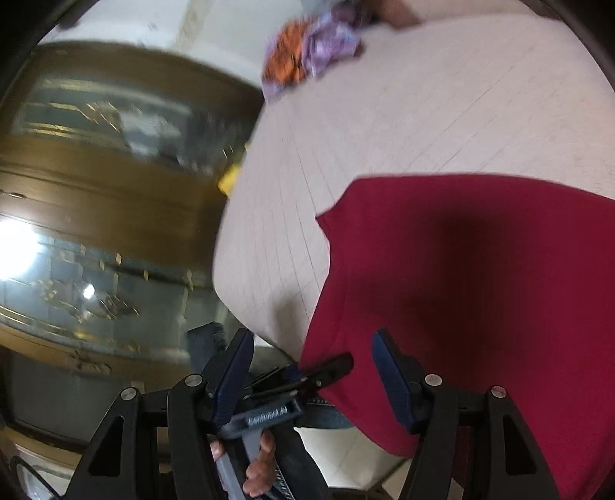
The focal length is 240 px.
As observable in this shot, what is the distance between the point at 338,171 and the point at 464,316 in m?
0.276

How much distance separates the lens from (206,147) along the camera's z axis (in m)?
0.923

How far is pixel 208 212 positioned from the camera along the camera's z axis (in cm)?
100.2

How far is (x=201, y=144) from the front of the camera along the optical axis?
2.971 feet

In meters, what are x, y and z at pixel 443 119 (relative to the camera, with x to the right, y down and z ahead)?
(0.168, -0.187, 0.212)

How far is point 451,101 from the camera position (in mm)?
202

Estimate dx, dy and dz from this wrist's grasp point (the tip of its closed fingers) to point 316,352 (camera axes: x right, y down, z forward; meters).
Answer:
(0.009, 0.060, 0.139)

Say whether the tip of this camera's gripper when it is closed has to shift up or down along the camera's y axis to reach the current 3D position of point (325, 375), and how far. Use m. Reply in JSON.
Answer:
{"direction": "down", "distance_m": 0.062}

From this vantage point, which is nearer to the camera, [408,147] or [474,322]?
[474,322]

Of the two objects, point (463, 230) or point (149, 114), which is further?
point (149, 114)

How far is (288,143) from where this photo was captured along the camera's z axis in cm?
49.8

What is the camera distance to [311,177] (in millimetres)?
392

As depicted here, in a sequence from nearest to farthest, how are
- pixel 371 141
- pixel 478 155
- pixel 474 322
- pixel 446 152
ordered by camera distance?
pixel 474 322
pixel 478 155
pixel 446 152
pixel 371 141

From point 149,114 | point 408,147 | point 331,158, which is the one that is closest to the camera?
point 408,147

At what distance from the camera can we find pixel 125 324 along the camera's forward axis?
2.832 ft

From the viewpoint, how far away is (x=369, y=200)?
26.2 centimetres

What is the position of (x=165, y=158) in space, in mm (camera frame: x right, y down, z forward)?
(-623, -492, 816)

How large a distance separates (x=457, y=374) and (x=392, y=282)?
107mm

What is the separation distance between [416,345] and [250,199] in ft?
1.783

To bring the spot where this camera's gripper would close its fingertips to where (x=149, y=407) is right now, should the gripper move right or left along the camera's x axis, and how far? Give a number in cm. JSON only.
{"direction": "left", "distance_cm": 5.7}

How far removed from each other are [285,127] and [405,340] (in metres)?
0.572

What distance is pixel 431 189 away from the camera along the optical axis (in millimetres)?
200

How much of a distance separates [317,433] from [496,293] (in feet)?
0.876

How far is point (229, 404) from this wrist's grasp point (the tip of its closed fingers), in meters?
0.062

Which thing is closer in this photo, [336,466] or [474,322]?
[474,322]

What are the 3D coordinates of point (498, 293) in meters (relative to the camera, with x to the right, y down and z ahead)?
(0.144, 0.017, 0.135)

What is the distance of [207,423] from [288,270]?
32.9 cm
